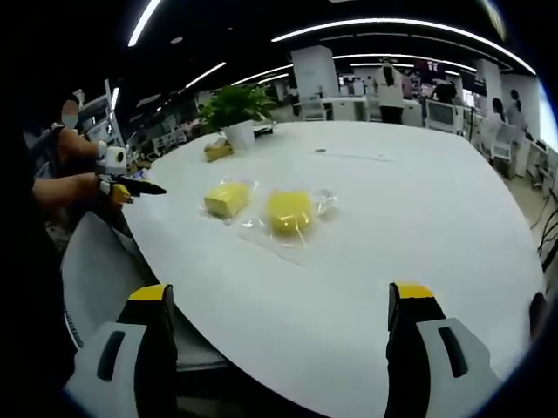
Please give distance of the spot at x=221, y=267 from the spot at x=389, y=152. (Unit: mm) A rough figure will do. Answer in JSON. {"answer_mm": 570}
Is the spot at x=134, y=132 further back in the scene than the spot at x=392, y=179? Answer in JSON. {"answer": true}
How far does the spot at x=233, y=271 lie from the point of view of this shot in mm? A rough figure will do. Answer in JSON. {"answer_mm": 260}
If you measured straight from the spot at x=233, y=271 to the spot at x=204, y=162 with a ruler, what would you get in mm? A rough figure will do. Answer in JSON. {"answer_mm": 703}
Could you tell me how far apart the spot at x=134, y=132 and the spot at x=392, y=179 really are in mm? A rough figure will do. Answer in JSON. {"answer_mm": 6486}
